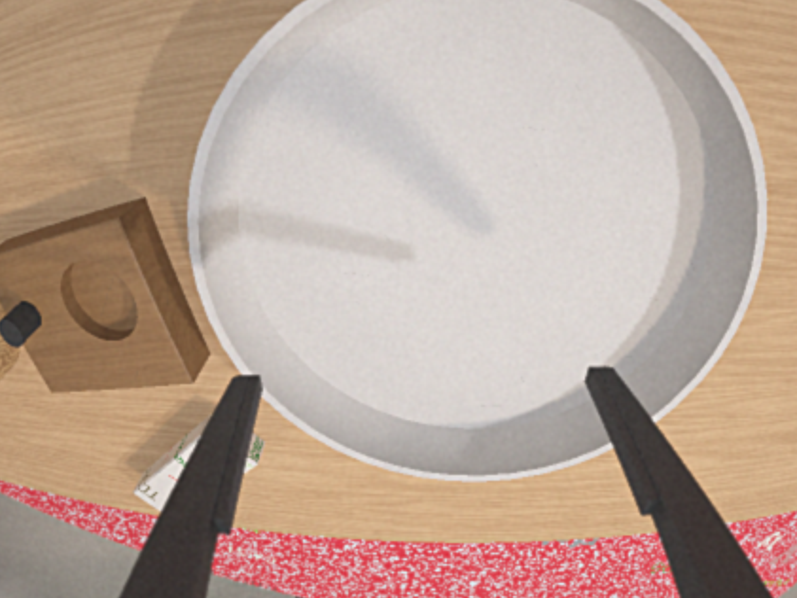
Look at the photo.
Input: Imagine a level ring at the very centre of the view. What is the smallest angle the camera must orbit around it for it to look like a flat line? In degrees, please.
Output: ~59 deg
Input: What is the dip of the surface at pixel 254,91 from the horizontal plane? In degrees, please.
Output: ~73 deg
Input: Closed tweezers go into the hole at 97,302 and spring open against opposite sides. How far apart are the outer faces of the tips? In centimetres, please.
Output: ~3 cm
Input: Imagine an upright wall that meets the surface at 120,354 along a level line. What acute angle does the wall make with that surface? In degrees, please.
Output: ~90 deg
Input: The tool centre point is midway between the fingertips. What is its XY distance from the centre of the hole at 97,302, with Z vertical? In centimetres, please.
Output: ~10 cm
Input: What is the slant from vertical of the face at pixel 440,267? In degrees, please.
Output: ~90 deg
